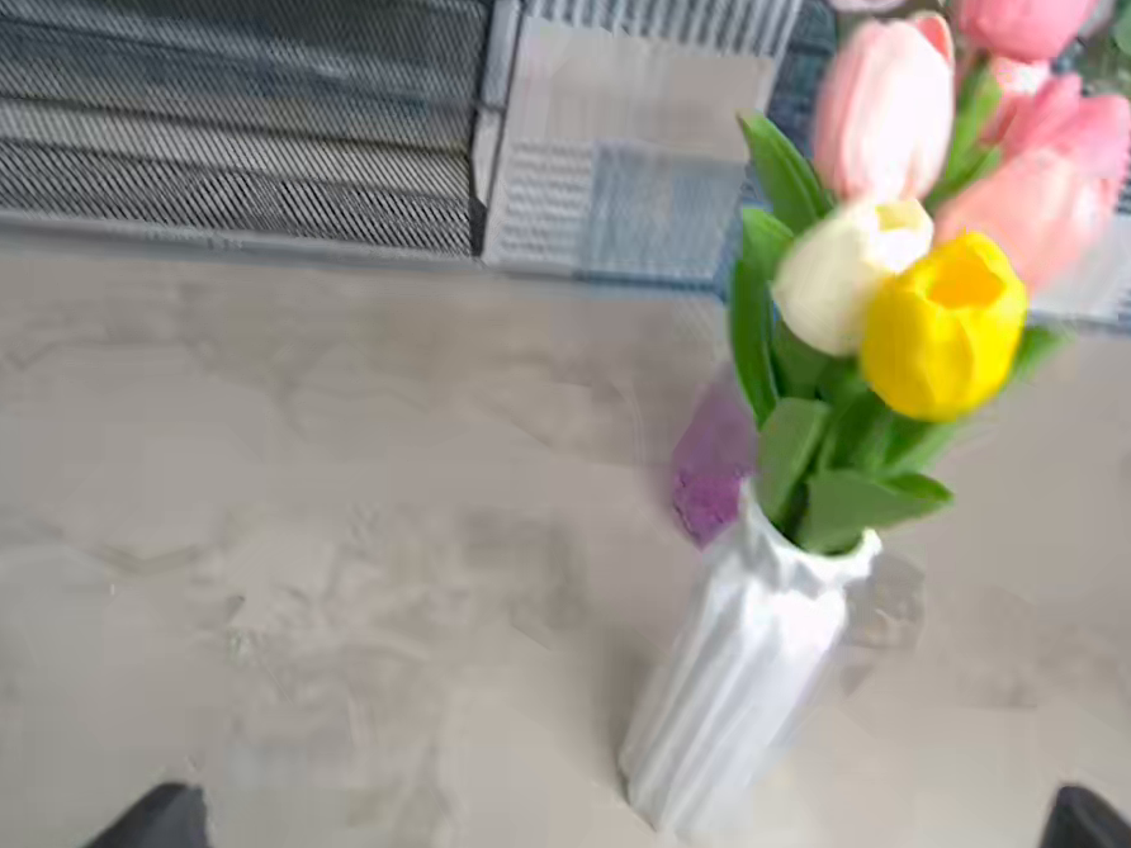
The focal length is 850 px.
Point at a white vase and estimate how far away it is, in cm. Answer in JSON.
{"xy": [734, 680], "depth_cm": 32.6}
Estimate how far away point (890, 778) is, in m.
0.439
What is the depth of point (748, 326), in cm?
29.7
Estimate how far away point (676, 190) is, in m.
0.702
